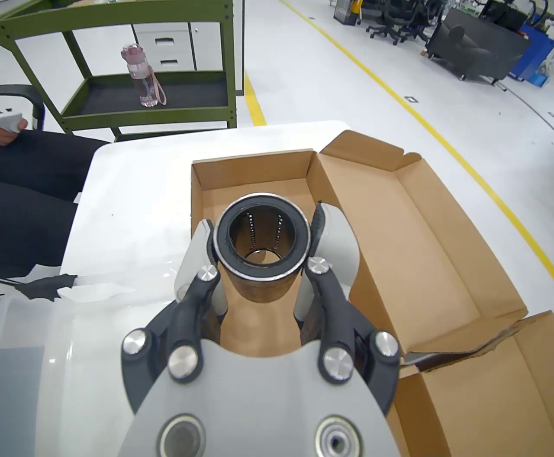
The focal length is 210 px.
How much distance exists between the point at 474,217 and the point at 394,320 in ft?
4.360

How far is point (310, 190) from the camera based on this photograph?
0.388 m

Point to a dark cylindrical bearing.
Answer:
(262, 259)

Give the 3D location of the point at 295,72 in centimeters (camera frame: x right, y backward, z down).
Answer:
(22.6, -193.2, -140.1)

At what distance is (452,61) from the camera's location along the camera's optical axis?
2.105 meters

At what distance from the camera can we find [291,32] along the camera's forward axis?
255.0 centimetres

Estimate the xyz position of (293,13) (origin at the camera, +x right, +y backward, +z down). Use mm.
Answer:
(344, -3094, -3259)

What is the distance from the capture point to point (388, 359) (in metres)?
0.063

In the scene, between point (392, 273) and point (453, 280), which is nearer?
point (392, 273)

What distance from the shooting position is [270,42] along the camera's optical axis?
2.326 meters

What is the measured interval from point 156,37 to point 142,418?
1.836m

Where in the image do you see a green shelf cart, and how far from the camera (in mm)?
(130, 65), 707 mm

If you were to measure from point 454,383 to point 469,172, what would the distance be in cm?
163.3

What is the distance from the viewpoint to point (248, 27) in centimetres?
261.5

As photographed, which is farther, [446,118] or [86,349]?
[446,118]

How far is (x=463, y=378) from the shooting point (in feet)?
0.647

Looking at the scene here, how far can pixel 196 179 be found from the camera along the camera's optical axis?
342 mm

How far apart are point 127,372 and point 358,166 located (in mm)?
405
